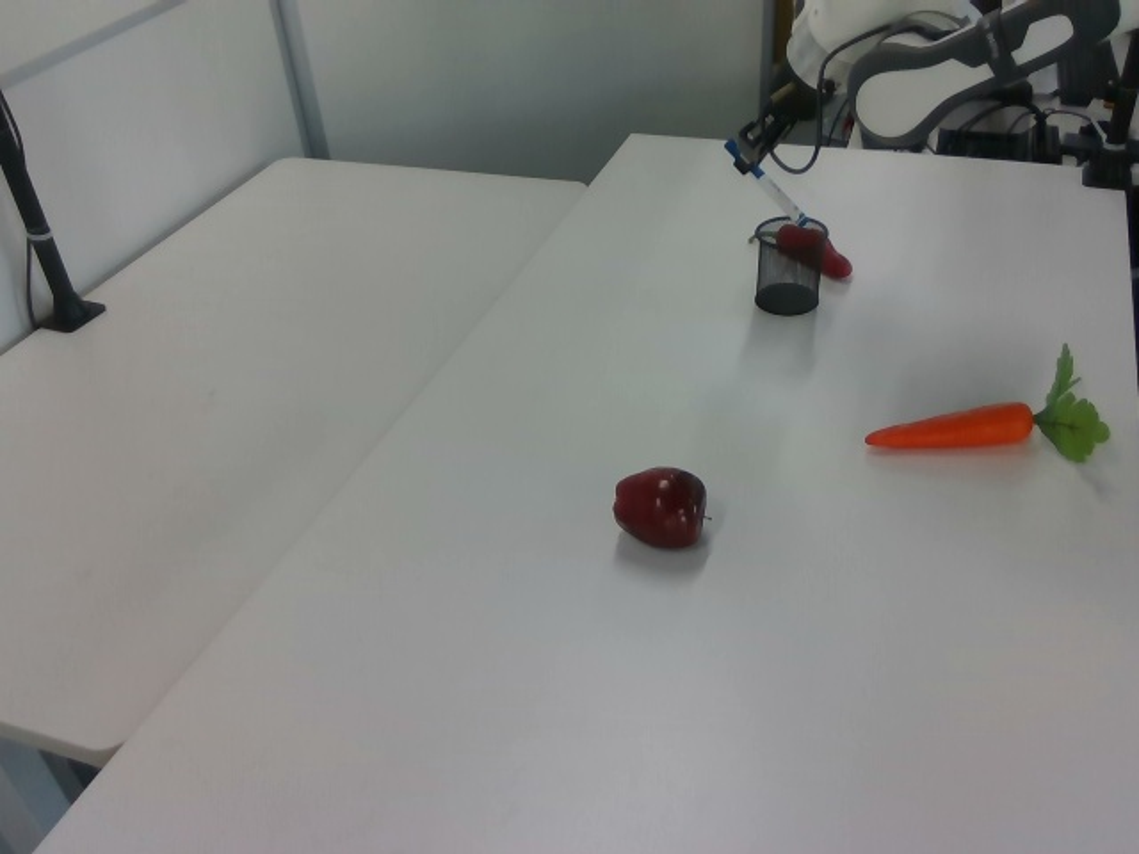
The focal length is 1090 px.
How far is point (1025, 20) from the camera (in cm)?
95.3
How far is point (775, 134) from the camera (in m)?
1.285
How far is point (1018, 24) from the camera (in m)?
0.958
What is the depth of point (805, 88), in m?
1.204
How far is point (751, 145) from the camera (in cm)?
126.2
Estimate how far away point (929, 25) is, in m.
1.067
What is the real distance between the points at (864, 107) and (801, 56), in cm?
14.1
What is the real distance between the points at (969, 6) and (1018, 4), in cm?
13.3
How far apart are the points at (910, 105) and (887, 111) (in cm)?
2.2
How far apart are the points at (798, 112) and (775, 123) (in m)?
0.031
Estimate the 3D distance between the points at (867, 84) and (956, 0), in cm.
13.1
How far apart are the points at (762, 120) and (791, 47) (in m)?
0.094
